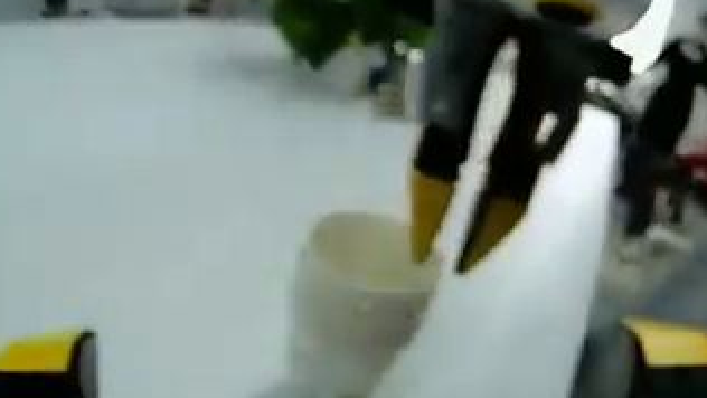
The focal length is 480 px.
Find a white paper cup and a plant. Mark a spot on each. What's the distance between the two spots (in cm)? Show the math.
White paper cup: pixel (363, 296), depth ~ 20.0 cm
Plant: pixel (332, 5), depth ~ 82.0 cm
Difference across the image ~ 29.6 cm
Depth difference = 82.0 - 20.0 = 62.0 cm
Distance = sqrt(difference across the image**2 + depth difference**2) = sqrt(29.6**2 + 62.0**2) = 68.7 cm
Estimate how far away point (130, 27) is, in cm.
108.0
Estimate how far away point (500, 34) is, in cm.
20.1
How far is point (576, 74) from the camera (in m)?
0.20
